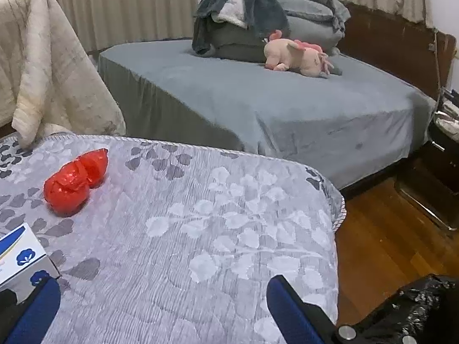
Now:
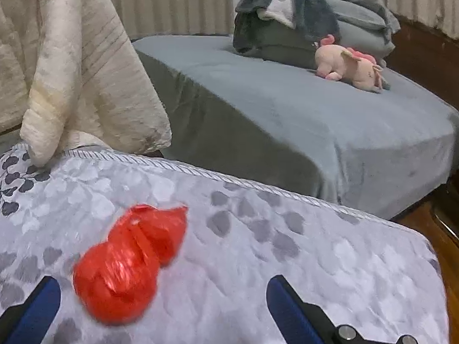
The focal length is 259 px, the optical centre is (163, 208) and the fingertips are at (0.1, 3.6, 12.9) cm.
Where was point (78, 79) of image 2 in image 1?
[50, 87]
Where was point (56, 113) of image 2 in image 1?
[35, 110]
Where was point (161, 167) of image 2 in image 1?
[103, 139]
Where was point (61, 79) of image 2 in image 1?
[38, 88]
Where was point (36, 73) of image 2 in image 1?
[21, 84]
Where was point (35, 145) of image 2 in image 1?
[22, 131]
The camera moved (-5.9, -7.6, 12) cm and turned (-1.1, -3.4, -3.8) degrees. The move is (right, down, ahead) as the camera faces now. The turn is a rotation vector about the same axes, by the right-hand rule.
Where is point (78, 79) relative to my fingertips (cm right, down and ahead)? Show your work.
Match in image 1: (50, 87)
Lens distortion: too large to triangulate
Depth ≈ 26.8 cm
Right of the camera ≈ -10.2 cm
Down from the camera ≈ -15.3 cm
From the fingertips = (right, down, depth) - fingertips = (-10.2, -15.3, 26.8) - (0.1, 3.6, 12.9) = (-10.3, -18.9, 13.9) cm
Between the fingers? no
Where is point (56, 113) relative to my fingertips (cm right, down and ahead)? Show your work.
Match in image 1: (35, 110)
Lens distortion: too large to triangulate
Depth ≈ 24.7 cm
Right of the camera ≈ -11.5 cm
Down from the camera ≈ -10.2 cm
From the fingertips = (right, down, depth) - fingertips = (-11.5, -10.2, 24.7) - (0.1, 3.6, 12.9) = (-11.6, -13.8, 11.8) cm
Between the fingers? no
